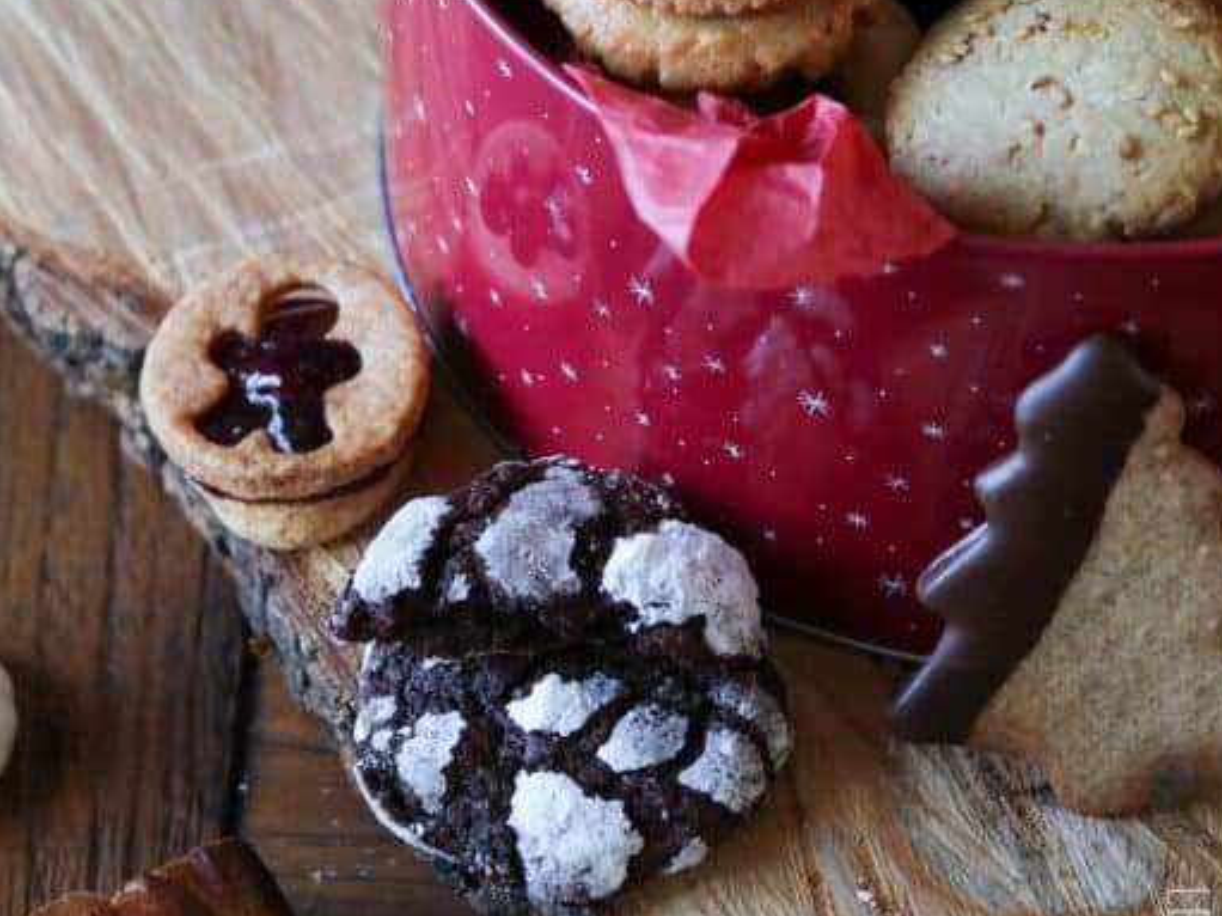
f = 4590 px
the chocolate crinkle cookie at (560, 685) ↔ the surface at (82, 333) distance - 11.9 centimetres
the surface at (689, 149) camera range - 61.9 centimetres
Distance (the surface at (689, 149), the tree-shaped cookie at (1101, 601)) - 9.1 centimetres
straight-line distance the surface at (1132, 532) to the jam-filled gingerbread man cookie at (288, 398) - 13.6 centimetres
